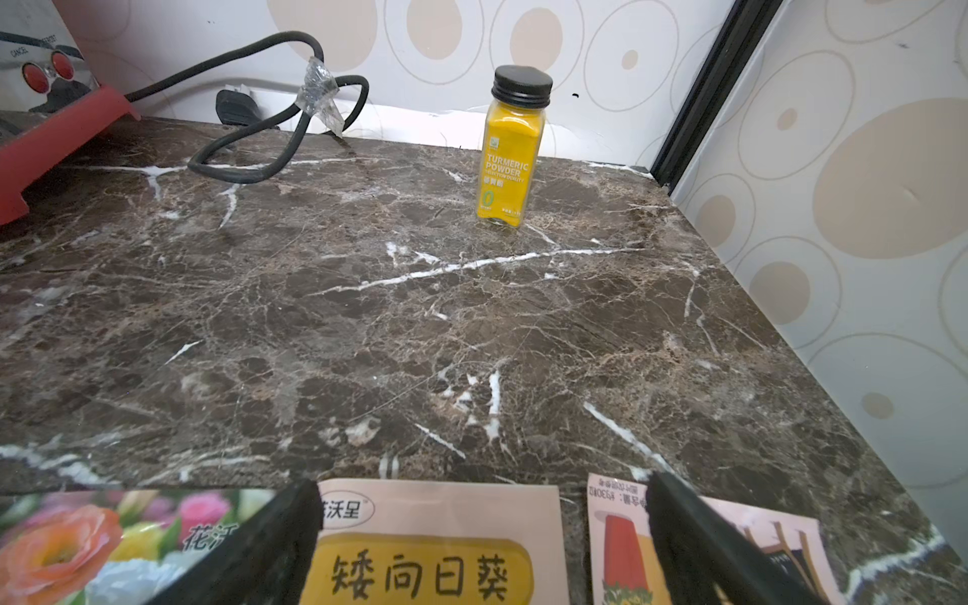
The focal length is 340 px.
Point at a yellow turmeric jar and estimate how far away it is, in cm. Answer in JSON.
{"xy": [522, 84], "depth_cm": 22.7}
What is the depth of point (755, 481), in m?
0.183
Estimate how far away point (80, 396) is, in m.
0.163
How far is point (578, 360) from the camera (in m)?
0.219
